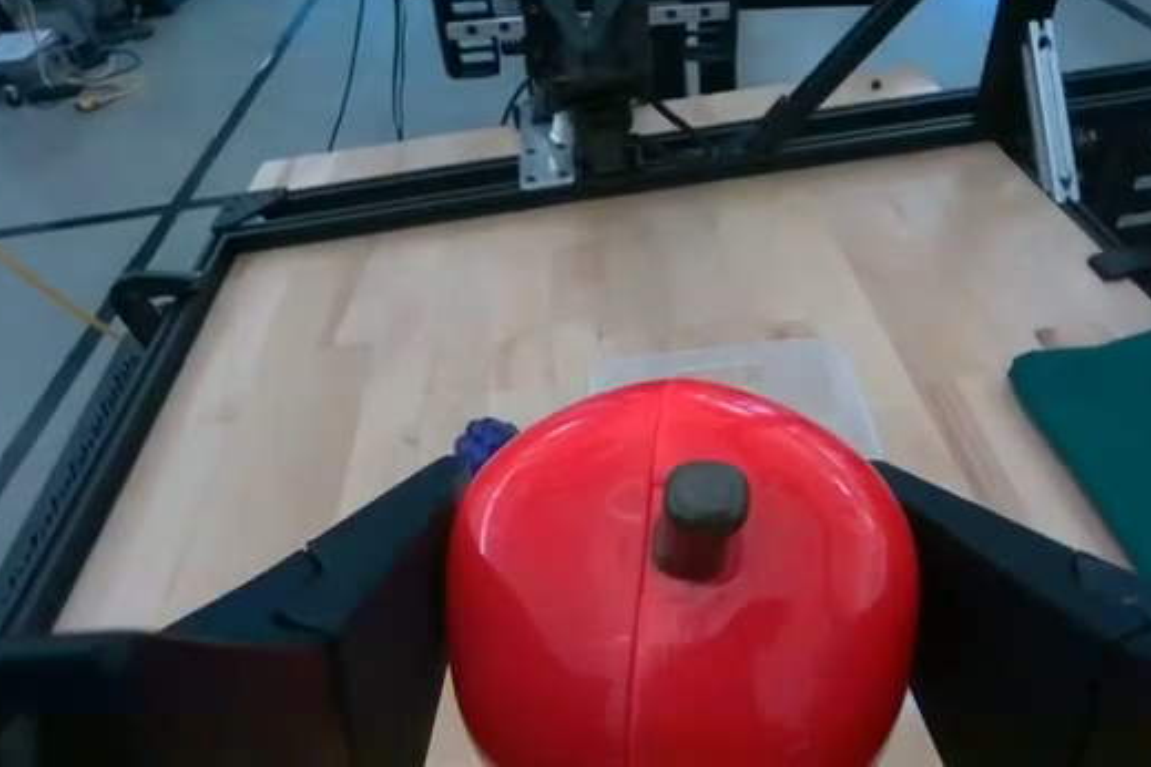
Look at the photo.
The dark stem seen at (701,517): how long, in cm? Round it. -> 1 centimetre or so.
